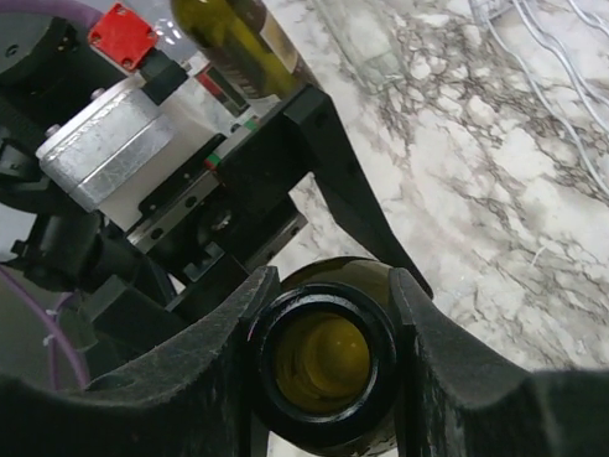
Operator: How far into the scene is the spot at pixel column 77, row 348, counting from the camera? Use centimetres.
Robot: 63.6cm
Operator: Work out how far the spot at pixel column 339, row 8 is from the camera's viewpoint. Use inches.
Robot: 19.1in
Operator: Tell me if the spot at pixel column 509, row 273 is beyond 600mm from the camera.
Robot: nope
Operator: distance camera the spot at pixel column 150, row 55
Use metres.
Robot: 0.196m
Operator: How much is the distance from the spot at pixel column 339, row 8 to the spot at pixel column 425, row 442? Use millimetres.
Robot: 471mm
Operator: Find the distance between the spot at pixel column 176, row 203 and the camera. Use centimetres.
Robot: 24.0cm
